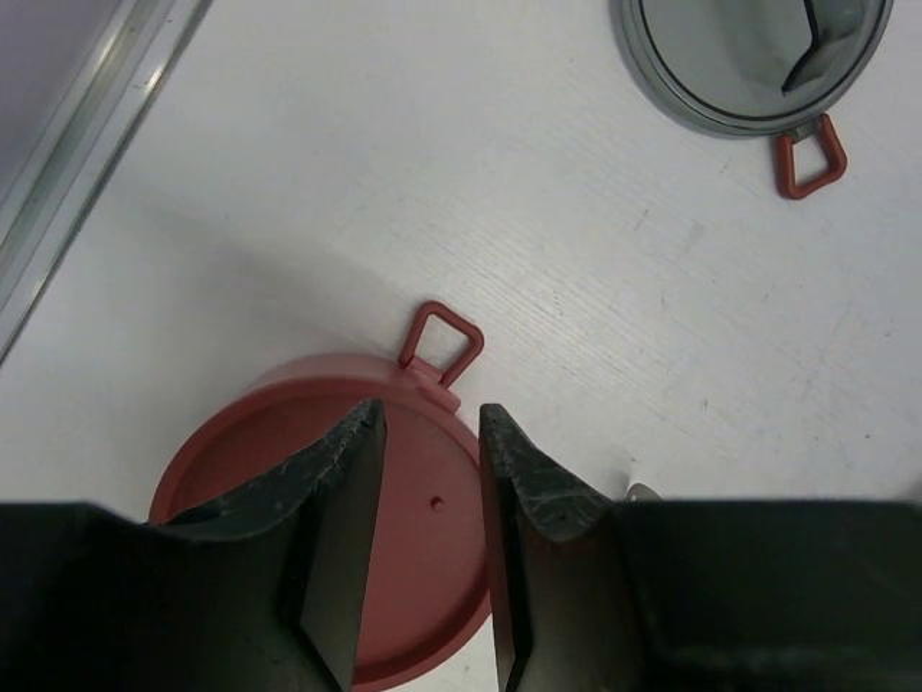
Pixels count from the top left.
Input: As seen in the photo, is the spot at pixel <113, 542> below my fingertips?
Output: yes
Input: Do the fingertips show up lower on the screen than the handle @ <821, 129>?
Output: yes
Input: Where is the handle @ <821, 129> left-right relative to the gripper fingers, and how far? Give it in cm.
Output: right by 20.1 cm
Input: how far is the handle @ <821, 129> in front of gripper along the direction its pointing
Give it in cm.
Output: about 19.9 cm
